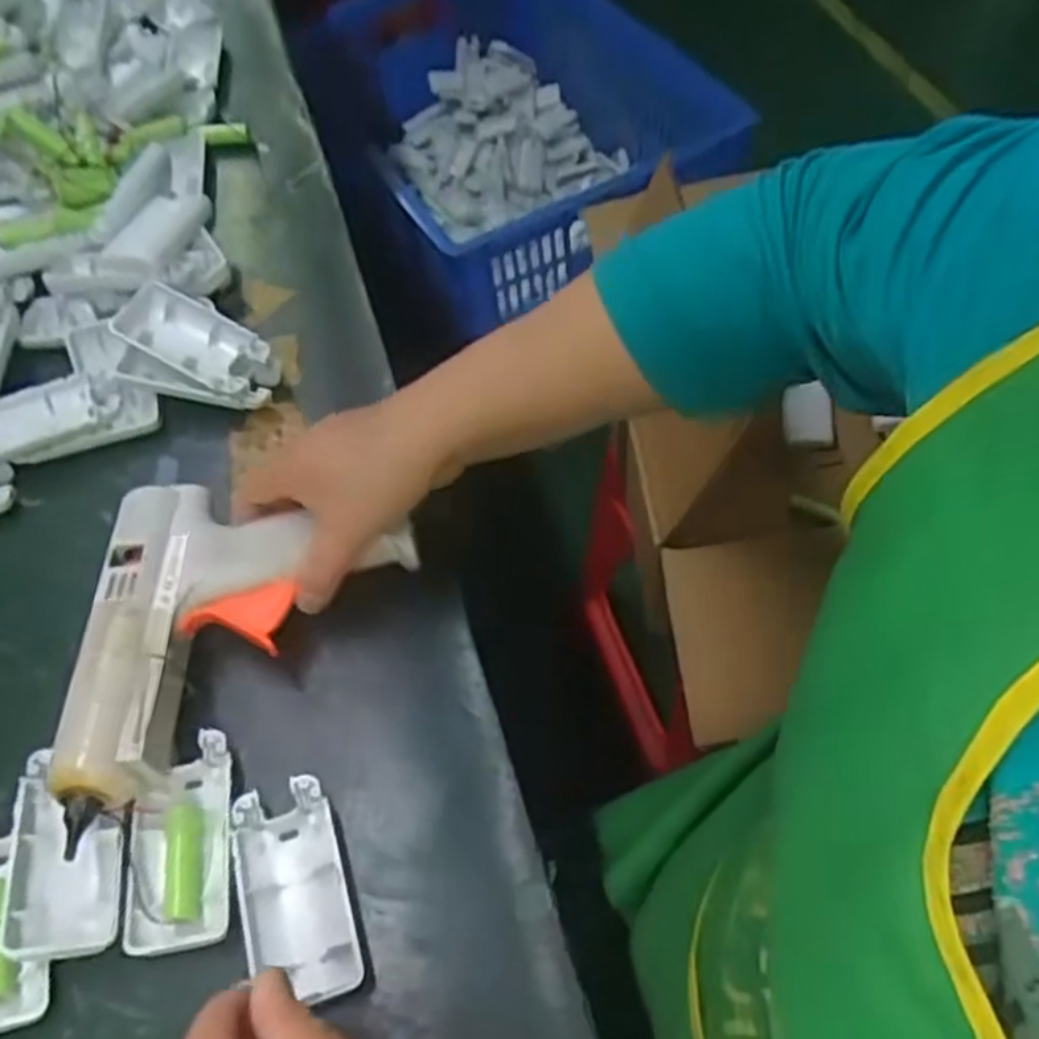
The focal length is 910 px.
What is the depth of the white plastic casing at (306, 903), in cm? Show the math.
Edges: (289, 778), (336, 998)
True size ~ 9.9 cm
Apparent size = sqrt((336 - 289)**2 + (998 - 778)**2) = 225 px
Depth = focal length * true size / apparent size = 910 * 9.9 / 225 = 40.0 cm
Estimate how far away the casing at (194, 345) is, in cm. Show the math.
Edges: (129, 300), (276, 385)
True size ~ 10.6 cm
Apparent size = sqrt((276 - 129)**2 + (385 - 300)**2) = 170 px
Depth = focal length * true size / apparent size = 910 * 10.6 / 170 = 56.7 cm
